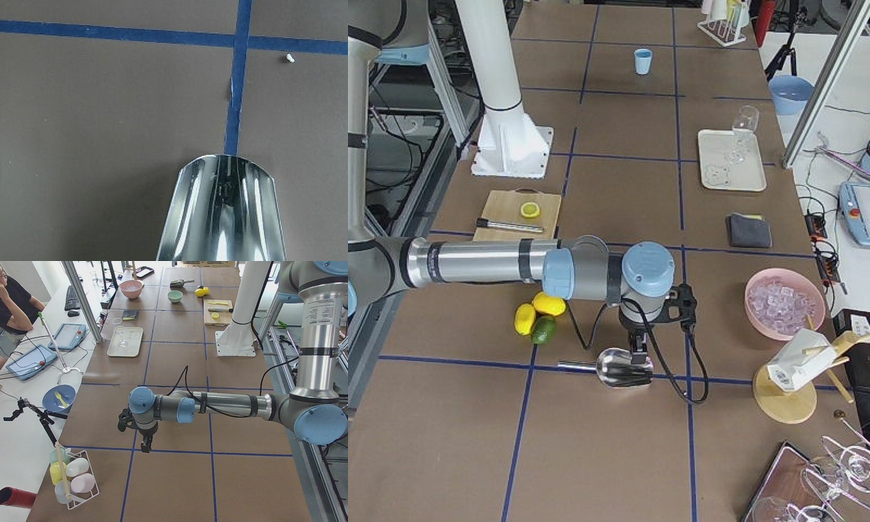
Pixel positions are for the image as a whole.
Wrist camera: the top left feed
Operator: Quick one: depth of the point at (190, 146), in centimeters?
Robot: Roughly 34.2 cm.
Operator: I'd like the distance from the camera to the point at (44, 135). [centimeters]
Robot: The camera is 35.4 cm from the point at (44, 135).
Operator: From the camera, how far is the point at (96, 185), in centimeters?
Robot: 35.0 cm, roughly.
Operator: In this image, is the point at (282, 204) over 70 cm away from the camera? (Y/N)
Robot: N
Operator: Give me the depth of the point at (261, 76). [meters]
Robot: Its depth is about 0.336 m.
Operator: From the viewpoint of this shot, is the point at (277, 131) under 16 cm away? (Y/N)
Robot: N
